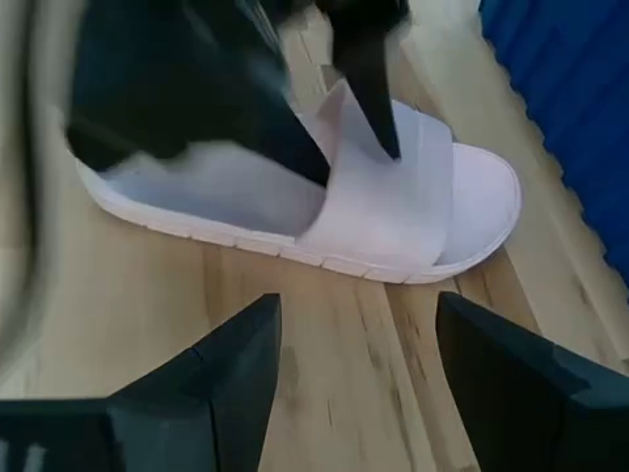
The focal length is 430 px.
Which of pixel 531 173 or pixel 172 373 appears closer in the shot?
pixel 172 373

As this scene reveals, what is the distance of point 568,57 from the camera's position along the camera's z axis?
0.956ft

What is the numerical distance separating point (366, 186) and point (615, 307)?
0.190 metres

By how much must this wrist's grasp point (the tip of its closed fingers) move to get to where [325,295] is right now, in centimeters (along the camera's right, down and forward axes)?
(-0.6, 1.5, 13.5)

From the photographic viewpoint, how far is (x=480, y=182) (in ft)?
0.844

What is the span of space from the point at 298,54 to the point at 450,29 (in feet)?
0.499

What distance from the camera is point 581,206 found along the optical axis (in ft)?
1.001

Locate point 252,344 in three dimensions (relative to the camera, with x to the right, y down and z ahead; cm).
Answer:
(-1.1, 1.9, 7.7)

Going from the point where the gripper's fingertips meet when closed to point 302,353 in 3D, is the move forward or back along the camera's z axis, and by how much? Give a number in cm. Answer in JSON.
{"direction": "forward", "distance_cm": 11.7}

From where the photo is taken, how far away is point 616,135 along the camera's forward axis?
0.261m

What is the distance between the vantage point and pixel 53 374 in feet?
0.666

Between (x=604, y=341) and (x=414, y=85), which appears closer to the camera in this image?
(x=604, y=341)

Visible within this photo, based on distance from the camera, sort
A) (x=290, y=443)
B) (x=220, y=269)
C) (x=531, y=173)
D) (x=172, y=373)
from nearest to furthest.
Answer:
(x=172, y=373)
(x=290, y=443)
(x=220, y=269)
(x=531, y=173)

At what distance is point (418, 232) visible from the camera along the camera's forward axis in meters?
0.219

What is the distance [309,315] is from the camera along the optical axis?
0.237 metres

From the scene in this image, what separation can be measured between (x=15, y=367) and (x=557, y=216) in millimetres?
337

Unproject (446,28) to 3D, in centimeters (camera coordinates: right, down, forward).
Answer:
(12.1, -19.1, 38.8)

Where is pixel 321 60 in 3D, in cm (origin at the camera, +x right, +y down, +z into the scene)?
(0.6, -14.0, 34.2)

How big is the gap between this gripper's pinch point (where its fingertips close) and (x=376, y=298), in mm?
142

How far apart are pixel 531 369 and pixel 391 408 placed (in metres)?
0.167

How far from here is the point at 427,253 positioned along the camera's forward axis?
0.735 ft

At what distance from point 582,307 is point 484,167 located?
0.357 ft

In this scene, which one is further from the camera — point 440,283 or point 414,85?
point 414,85

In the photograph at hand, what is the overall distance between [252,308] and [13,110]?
269mm

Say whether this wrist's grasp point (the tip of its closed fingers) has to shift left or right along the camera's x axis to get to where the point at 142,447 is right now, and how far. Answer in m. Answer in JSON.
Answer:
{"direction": "left", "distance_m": 0.029}

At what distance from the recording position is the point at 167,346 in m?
0.217

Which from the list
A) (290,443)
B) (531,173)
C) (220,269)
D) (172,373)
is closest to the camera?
(172,373)
